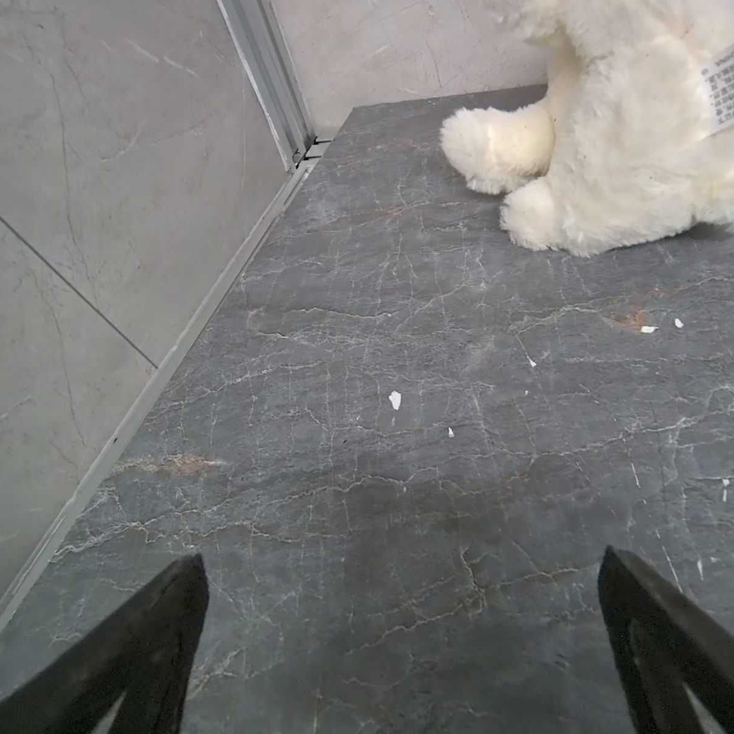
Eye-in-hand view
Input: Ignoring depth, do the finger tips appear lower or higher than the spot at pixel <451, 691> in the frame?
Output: Higher.
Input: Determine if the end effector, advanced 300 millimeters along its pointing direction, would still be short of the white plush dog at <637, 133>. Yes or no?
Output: No.
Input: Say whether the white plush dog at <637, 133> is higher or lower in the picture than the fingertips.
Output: Higher.
